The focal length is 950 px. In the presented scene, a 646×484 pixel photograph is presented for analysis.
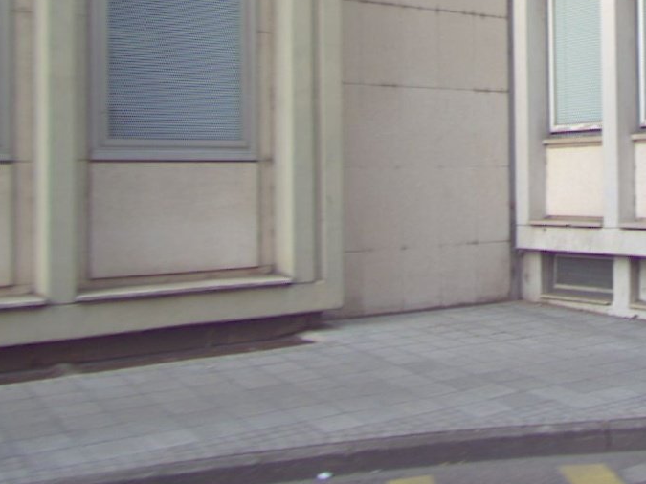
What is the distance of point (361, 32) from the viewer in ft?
31.0

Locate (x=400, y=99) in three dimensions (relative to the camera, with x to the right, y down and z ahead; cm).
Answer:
(77, -139, 967)

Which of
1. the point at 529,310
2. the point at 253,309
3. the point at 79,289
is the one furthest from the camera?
the point at 529,310

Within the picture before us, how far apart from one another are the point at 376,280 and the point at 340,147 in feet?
4.98

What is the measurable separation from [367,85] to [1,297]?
3743 millimetres

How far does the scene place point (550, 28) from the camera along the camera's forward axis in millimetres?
10087

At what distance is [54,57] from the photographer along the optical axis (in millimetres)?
7755

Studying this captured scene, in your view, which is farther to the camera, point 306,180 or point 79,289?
point 306,180

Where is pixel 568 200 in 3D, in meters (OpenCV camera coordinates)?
(2.60, -0.41, 9.93)

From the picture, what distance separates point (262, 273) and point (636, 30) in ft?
13.9

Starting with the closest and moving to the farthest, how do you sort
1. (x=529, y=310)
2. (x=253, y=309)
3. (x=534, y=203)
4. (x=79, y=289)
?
(x=79, y=289)
(x=253, y=309)
(x=529, y=310)
(x=534, y=203)

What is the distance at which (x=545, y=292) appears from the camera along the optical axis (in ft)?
33.2

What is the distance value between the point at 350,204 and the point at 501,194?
1817mm

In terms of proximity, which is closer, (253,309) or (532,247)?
(253,309)

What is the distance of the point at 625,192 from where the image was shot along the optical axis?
29.6ft

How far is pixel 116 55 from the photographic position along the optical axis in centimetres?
835

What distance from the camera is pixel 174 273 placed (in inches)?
339

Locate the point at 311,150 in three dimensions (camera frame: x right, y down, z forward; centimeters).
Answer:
(-9, -79, 873)

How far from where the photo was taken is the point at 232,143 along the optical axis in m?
8.70

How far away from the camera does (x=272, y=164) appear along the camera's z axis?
8.94 meters

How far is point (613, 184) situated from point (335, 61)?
9.66 ft

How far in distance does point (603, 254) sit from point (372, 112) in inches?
110

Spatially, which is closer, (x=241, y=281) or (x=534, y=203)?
(x=241, y=281)
